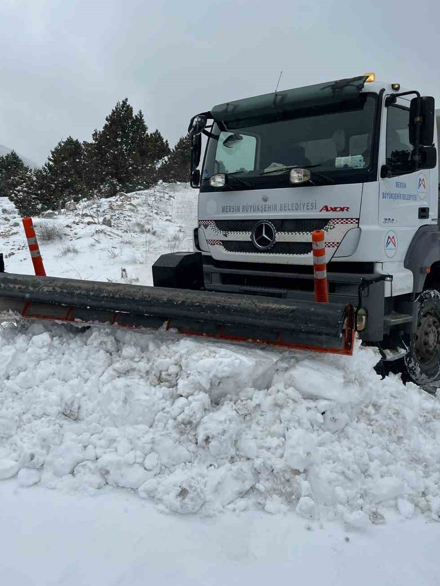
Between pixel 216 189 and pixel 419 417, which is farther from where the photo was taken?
pixel 216 189

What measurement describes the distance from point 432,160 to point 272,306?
2139mm

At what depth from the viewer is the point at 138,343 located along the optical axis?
4.02 m

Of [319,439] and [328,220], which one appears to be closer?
[319,439]

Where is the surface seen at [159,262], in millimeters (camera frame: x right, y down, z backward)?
(-690, -351, -5672)

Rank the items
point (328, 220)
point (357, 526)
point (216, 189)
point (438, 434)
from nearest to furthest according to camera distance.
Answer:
point (357, 526)
point (438, 434)
point (328, 220)
point (216, 189)

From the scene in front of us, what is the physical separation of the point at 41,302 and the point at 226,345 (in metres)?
1.87

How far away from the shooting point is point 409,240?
16.0 feet

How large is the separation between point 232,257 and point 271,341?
162 centimetres

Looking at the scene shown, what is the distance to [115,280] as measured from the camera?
1080 centimetres

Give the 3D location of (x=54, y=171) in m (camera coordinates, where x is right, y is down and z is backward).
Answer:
(-8.68, -6.40, -25.87)

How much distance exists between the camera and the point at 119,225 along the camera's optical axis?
15122mm

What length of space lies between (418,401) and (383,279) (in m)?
1.00

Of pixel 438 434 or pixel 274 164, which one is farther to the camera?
pixel 274 164

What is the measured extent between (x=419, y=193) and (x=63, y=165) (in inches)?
933

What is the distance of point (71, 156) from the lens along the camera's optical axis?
27.3m

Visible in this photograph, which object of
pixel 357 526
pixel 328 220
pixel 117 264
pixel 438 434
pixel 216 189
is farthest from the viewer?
pixel 117 264

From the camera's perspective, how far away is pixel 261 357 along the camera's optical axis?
3.61 metres

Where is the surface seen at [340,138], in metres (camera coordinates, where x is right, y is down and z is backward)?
(1.11, -1.42, -4.63)

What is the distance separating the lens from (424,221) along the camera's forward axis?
5108mm

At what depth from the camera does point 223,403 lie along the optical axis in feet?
11.3

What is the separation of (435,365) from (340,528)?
316 cm

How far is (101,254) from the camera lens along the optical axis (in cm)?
1234
